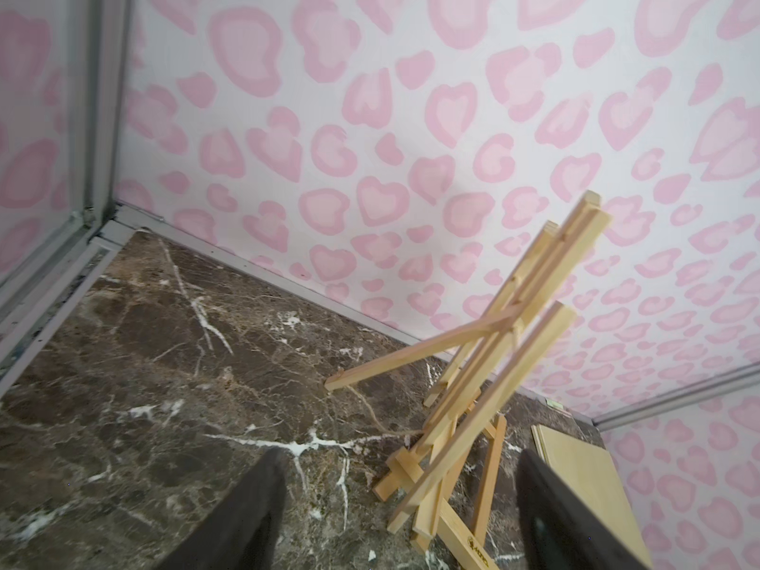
On which side, left or right, of the fingers is the small brown easel? Right
How far ahead along the tool axis is the small brown easel from the TCP? 18.8 cm
